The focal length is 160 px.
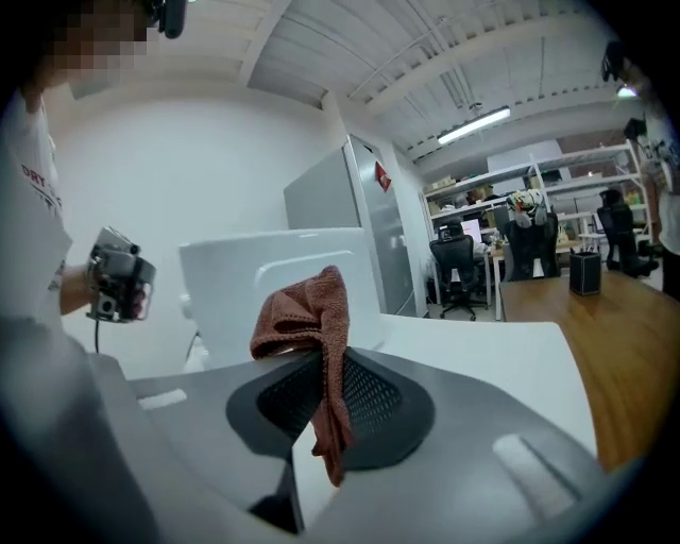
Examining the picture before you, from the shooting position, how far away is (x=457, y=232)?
1.602 m

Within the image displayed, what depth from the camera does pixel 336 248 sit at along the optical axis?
0.859ft

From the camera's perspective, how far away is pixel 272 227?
103.3cm

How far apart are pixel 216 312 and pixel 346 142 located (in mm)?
801

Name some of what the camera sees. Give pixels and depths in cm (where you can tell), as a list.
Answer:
- cloth (309, 318)
- microwave (277, 277): 19.7 cm

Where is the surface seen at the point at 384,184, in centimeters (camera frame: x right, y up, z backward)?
(24.8, 46.2, -80.1)

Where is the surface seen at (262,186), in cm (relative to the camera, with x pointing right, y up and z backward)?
(-53.5, 58.4, -100.3)

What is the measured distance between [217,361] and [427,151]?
3886 millimetres

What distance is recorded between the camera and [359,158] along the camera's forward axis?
2.115 ft

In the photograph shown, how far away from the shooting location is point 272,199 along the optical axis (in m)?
1.045

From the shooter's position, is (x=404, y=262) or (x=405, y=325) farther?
(x=404, y=262)

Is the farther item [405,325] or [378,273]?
[378,273]

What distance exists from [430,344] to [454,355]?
5.8 centimetres

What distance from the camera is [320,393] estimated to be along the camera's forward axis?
86 millimetres

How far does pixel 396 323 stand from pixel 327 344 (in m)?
0.392

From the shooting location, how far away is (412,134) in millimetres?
2183

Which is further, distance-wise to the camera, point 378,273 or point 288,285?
point 378,273

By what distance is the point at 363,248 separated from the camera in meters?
0.306
